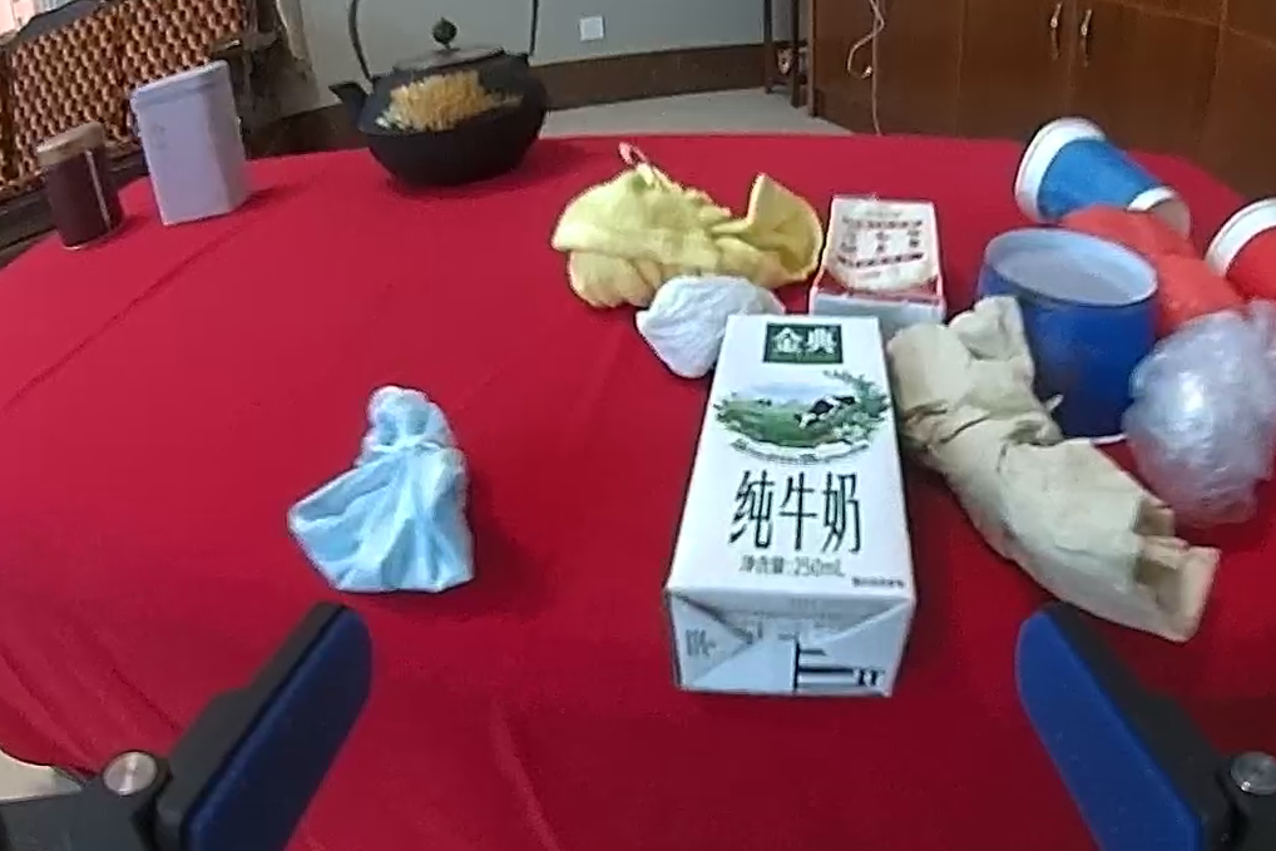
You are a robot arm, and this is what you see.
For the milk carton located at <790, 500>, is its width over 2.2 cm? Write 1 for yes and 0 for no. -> 1
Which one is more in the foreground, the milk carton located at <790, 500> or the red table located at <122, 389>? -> Pretty sure it's the milk carton.
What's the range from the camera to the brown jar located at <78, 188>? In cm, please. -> Maybe 51 cm.
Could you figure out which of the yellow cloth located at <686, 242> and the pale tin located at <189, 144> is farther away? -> I'd go with the pale tin.
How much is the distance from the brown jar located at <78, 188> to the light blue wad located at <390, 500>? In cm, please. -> My estimate is 59 cm.
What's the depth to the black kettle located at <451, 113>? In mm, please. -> It's roughly 494 mm from the lens.
